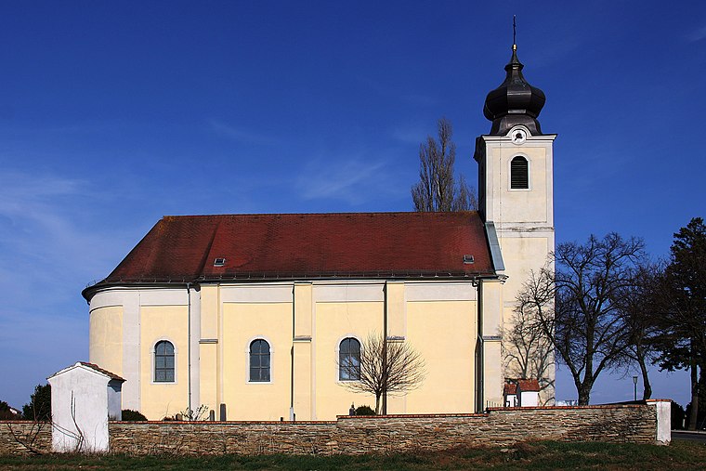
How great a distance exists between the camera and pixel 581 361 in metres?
32.9

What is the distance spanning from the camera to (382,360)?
31.7m

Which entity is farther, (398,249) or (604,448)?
(398,249)

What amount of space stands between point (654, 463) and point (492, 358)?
13.1 meters

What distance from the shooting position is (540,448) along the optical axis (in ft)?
67.4

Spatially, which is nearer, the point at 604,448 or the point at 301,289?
the point at 604,448

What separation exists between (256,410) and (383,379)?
17.1 ft

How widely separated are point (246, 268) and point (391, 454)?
47.9 ft

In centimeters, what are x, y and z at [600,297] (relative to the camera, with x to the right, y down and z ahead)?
(958, 241, 3281)

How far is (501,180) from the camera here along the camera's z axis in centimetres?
3559

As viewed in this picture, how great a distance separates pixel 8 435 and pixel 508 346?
19171mm

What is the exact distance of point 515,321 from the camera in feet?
112

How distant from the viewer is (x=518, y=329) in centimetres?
3384

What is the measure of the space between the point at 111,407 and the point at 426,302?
1405 cm

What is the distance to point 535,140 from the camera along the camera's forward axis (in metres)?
35.7

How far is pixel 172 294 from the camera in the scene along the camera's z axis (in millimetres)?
34156

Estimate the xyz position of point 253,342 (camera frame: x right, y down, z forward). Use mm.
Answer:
(-3951, 4227, 33562)

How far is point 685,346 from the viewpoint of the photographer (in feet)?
133

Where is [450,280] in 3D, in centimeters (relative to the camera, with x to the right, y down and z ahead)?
(381, 175, 3328)

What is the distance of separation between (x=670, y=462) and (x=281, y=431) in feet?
30.8
